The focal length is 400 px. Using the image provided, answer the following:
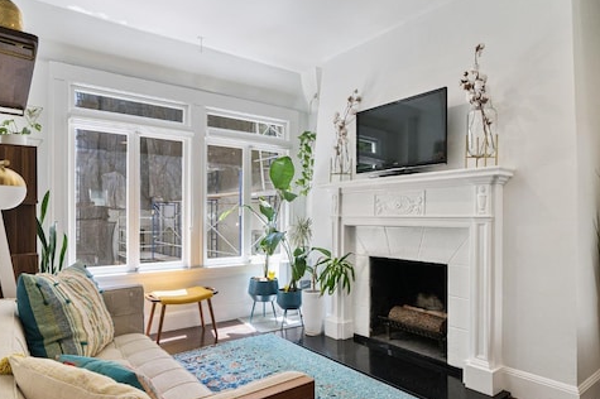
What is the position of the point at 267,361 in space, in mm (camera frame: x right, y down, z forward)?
(-261, 1320, 3152)

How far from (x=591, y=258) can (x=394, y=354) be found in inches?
63.9

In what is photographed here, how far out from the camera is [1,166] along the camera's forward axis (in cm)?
181

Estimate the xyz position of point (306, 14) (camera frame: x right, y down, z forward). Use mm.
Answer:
(61, -1510, 3340)

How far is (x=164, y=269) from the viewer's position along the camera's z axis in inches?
167

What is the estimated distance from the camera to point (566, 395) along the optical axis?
226 centimetres

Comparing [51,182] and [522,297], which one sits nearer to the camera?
[522,297]

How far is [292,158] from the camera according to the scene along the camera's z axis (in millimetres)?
5221

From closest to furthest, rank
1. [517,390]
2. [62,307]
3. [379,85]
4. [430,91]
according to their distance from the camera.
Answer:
[62,307] → [517,390] → [430,91] → [379,85]

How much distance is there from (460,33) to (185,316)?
3681 millimetres

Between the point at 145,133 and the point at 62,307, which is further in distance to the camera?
the point at 145,133

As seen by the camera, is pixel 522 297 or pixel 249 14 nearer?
pixel 522 297

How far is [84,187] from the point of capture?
12.9 ft

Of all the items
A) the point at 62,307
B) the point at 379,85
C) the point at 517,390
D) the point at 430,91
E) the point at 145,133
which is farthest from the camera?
the point at 145,133

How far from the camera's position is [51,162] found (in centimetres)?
366

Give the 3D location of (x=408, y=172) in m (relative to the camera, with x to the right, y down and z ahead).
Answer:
(0.91, -0.22, 3.26)

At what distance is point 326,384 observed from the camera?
2.70 meters

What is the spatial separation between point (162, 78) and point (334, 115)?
186 cm

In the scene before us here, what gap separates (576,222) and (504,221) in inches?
16.7

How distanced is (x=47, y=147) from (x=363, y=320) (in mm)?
3255

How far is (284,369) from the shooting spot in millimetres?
2992

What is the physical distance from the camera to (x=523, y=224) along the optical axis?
254 cm

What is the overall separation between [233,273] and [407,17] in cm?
317
